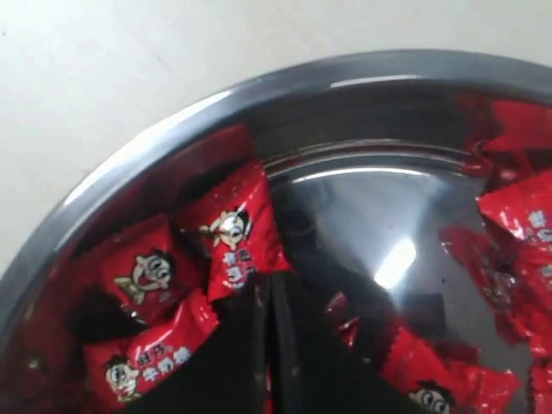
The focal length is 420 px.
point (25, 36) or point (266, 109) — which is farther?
point (25, 36)

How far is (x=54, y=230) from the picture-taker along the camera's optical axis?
0.331 feet

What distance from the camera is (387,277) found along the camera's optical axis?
0.14 metres

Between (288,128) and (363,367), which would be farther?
(288,128)

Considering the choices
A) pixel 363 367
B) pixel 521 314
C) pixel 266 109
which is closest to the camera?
pixel 363 367

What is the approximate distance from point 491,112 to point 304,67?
0.05 metres

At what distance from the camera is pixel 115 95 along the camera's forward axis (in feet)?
0.46

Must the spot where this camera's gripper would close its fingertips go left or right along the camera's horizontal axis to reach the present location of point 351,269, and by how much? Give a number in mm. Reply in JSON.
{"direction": "right", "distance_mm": 25}

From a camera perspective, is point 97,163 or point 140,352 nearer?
point 140,352

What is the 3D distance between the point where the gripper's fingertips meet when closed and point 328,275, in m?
0.02

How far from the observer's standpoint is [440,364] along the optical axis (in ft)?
0.40

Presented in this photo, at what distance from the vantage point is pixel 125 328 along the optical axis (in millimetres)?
121

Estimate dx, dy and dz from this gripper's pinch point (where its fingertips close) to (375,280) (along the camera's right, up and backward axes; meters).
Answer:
(0.032, 0.003, -0.015)

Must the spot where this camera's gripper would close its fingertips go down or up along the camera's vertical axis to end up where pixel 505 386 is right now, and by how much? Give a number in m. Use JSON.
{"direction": "down", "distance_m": 0.025}

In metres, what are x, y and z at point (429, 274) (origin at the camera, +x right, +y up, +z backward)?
(0.049, -0.027, -0.135)

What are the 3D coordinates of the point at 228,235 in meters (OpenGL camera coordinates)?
(-0.013, -0.013, -0.116)

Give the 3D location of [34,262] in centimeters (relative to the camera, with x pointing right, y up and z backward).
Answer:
(-5.7, -1.7, -10.1)

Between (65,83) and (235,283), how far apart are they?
88 millimetres

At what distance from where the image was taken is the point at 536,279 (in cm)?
11.5

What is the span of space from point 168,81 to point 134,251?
59 millimetres

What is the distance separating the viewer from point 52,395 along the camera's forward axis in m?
0.12

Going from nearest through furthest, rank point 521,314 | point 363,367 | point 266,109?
point 363,367 < point 266,109 < point 521,314

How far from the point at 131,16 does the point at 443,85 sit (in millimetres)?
102

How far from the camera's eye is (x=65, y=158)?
142 millimetres

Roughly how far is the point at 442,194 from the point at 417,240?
0.054 ft

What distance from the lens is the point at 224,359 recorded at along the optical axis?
7.4 centimetres

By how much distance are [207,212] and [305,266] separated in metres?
0.04
